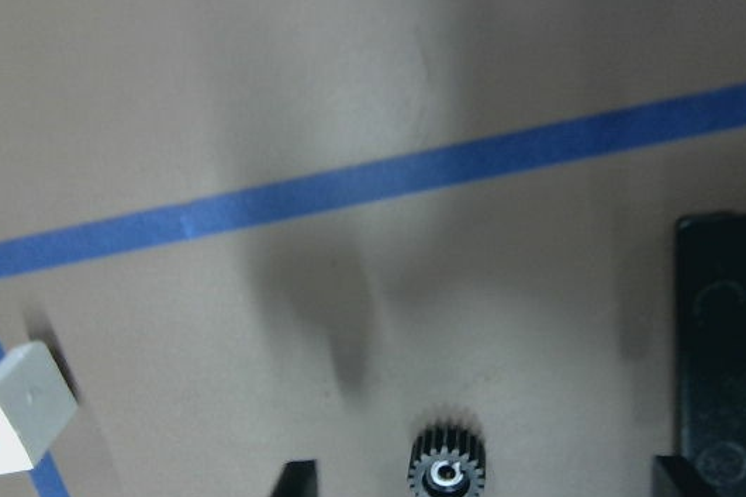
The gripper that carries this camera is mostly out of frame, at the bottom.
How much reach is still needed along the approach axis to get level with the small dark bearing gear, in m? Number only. 0.022
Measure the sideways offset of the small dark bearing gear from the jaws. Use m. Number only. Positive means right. -0.008
